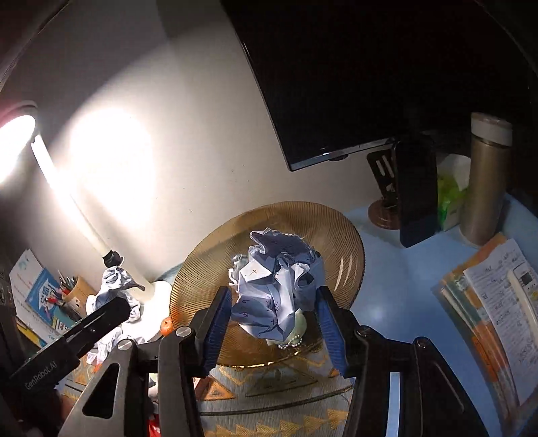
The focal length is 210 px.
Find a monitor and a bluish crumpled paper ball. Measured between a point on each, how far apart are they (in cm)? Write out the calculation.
Monitor: at (336, 84), depth ~ 16.2 cm
Bluish crumpled paper ball: at (276, 289), depth ~ 10.5 cm
Gap across the image ~ 19.6 cm
Depth gap = 16.2 - 10.5 = 5.7 cm
Distance = sqrt(gap across the image**2 + depth gap**2) = sqrt(19.6**2 + 5.7**2) = 20.4 cm
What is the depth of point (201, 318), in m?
0.085
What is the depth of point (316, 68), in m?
0.152
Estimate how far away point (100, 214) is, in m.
0.317
